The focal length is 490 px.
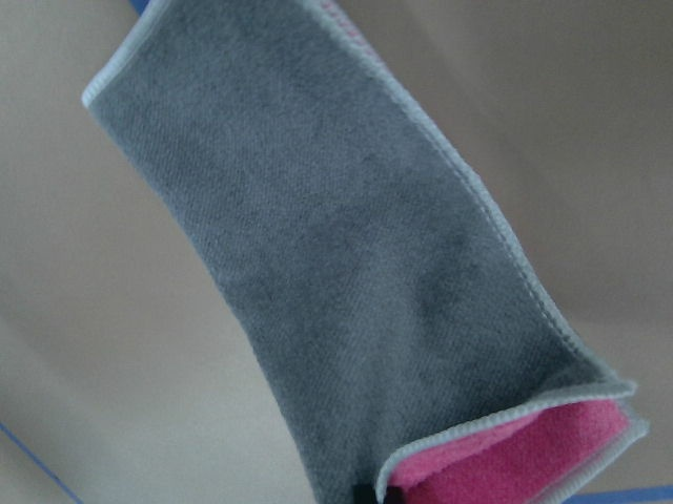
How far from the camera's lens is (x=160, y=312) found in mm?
291

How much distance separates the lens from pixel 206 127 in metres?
0.20

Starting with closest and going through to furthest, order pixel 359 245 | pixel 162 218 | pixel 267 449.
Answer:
pixel 359 245
pixel 162 218
pixel 267 449

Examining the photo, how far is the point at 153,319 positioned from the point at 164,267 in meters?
0.04

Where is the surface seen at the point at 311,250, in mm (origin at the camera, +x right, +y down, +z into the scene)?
(-11, 0, 206)

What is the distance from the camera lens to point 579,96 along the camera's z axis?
0.542ft

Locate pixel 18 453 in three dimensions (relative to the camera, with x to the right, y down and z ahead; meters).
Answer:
(-0.295, 0.188, 0.447)

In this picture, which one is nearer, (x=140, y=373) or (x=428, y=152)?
(x=428, y=152)

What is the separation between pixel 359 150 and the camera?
0.19m

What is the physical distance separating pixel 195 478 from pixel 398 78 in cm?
33.6

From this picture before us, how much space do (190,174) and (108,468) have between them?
1.074 feet

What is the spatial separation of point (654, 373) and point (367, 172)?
151 millimetres

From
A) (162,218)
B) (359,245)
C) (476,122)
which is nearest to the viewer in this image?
(476,122)

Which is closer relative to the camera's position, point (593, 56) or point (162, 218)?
point (593, 56)

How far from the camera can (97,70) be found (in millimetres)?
220

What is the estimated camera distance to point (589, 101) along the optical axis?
16.5 centimetres

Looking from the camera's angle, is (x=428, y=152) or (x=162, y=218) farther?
(x=162, y=218)

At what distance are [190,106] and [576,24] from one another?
14.5cm

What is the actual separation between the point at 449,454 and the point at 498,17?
0.496 feet

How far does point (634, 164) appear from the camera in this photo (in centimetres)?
17.0

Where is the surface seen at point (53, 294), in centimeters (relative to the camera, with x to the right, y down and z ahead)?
(-18.5, 2.9, 31.5)

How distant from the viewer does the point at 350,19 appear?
175 mm

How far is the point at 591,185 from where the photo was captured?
178 millimetres
